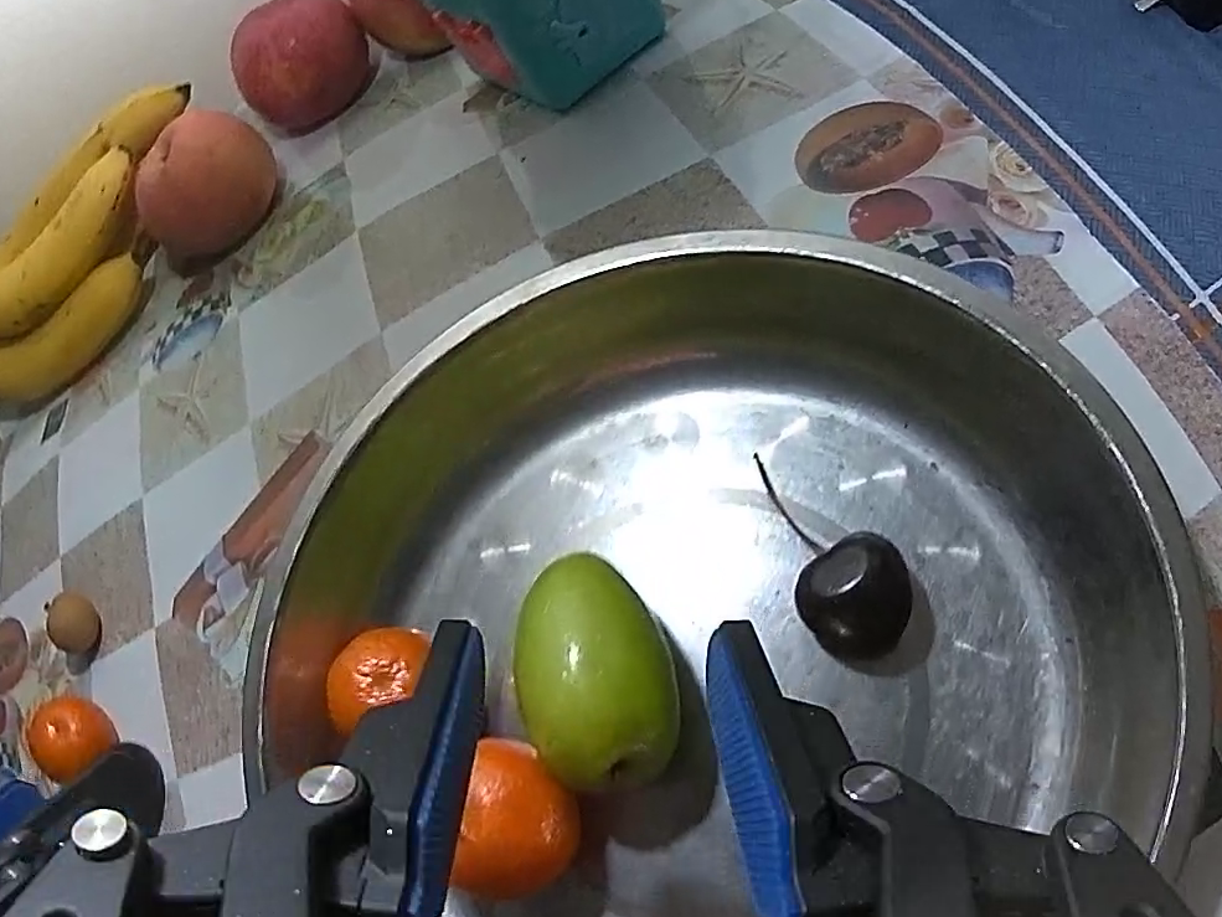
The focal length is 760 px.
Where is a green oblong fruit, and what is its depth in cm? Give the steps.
Pixel: (593, 666)
Opposite edges: (516, 696), (668, 650)
Span in the image = sqrt((668 - 516)^2 + (696 - 650)^2) = 159 px
True span ≈ 3.6 cm
Depth = focal length * true span / span in the image = 760 * 3.6 / 159 = 17.2 cm
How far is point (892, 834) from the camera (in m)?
0.066
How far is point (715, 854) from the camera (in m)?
0.163
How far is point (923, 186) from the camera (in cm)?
21.4
